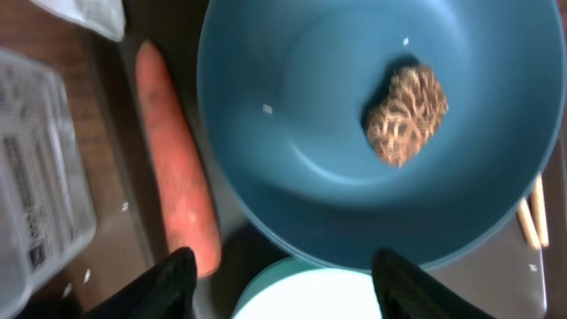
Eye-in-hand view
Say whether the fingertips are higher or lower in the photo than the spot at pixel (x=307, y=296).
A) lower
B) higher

B

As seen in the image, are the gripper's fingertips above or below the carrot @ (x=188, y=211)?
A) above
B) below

B

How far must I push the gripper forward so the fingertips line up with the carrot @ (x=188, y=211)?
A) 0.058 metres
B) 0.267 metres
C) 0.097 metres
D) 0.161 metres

A

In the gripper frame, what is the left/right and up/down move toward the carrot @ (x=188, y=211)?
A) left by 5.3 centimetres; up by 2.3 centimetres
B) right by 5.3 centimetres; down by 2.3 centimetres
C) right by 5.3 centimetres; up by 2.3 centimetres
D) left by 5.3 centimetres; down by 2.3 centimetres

D

